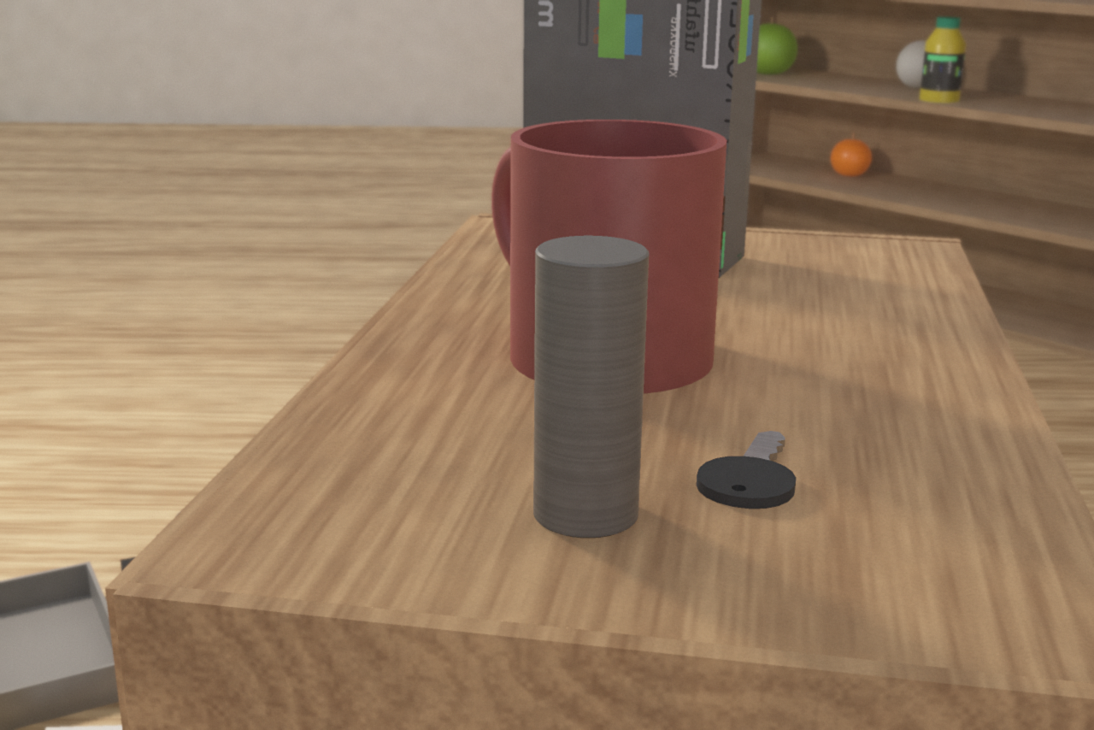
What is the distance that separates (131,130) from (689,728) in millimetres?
3069

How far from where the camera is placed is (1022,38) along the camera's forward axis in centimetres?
178.4

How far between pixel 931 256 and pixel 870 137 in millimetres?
1480

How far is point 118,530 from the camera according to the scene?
1.182m

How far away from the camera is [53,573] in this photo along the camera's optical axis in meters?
1.049

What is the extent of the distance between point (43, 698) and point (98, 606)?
131 mm

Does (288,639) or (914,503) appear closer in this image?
(288,639)

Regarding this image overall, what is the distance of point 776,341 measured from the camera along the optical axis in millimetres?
465

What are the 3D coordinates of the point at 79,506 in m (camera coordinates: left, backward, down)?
(0.445, -1.226, 0.135)

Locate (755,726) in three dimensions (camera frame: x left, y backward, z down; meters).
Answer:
(-0.045, -0.276, 0.077)

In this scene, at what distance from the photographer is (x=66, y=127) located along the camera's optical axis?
122.82 inches

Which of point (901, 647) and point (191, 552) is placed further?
point (191, 552)

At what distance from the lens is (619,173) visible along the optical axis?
389 mm

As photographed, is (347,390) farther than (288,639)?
Yes

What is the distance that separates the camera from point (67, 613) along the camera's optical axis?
3.415ft

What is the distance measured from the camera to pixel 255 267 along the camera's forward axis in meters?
1.997

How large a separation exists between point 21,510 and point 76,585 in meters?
0.194
